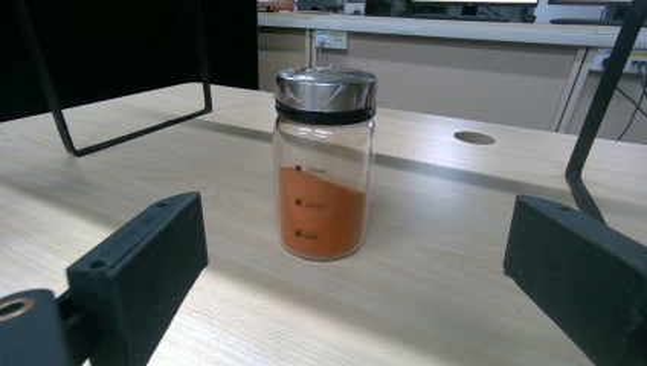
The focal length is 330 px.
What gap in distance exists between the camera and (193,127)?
0.45 m

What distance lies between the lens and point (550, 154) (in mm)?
414

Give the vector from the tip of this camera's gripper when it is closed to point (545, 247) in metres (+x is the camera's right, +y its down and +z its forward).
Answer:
(0.047, 0.010, -0.030)

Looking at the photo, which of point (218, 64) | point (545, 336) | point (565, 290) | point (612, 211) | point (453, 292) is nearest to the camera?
point (565, 290)

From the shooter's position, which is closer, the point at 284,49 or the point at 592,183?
the point at 592,183

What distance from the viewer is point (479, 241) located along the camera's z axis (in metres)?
0.25

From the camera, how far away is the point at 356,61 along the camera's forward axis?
1762 millimetres

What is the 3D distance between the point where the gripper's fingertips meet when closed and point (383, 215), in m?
0.17

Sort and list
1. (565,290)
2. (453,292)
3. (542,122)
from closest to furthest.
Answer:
(565,290)
(453,292)
(542,122)

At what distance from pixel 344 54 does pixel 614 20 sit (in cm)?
122.8

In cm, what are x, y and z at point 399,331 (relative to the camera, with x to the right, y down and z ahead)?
(3.9, 7.8, 17.3)

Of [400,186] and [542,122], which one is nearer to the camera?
[400,186]

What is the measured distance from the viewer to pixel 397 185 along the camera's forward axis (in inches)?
12.72

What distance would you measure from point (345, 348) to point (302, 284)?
4.8 cm

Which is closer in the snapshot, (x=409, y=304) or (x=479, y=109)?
(x=409, y=304)

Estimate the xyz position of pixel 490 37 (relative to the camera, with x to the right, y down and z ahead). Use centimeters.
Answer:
(72.8, -63.7, 143.8)

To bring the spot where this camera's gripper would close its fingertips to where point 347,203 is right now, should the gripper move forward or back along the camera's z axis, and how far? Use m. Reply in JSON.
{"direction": "forward", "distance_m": 0.089}

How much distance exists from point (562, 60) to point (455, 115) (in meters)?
0.47

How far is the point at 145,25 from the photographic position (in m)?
1.04

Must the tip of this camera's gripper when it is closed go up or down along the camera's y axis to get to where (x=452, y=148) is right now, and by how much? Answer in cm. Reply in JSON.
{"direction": "up", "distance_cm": 5.0}

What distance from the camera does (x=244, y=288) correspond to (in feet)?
0.64

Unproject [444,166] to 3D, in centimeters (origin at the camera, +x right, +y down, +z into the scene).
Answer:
(13.3, -1.8, 36.5)

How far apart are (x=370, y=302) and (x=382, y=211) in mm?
102

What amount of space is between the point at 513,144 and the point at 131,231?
1.577 feet

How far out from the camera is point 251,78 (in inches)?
56.10

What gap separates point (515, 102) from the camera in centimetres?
152.5

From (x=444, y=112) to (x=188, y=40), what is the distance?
47.61 inches
